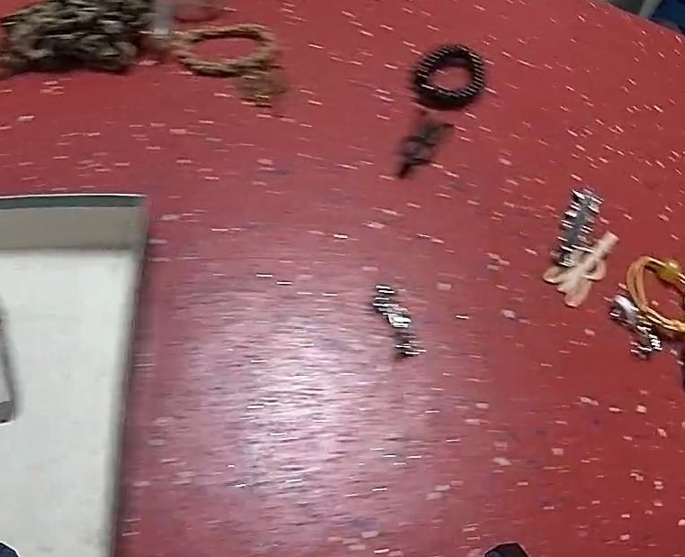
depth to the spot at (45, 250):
22.9 cm
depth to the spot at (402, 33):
35.5 cm
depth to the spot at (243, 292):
23.8 cm
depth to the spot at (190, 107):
28.9 cm
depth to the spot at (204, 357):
22.0 cm
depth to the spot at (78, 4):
28.8 cm
